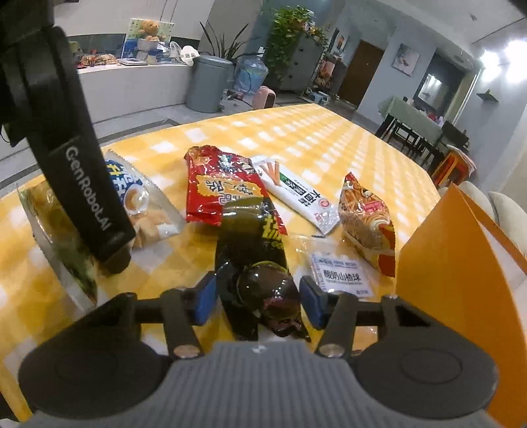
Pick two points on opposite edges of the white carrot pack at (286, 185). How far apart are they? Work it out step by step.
Real size ≈ 12.4 cm
Edge pixels: (251, 159), (336, 224)
Size in pixels = √((336 − 251)² + (224 − 159)²) = 107 px
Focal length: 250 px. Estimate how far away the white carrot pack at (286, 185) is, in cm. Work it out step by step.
Depth = focal length × real size ÷ size in pixels = 250 × 12.4 ÷ 107 = 29.0 cm
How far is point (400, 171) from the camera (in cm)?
59.6
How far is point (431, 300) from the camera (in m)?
0.139
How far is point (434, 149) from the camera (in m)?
2.533
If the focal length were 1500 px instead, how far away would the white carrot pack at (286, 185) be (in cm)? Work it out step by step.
Depth = focal length × real size ÷ size in pixels = 1500 × 12.4 ÷ 107 = 173.8 cm
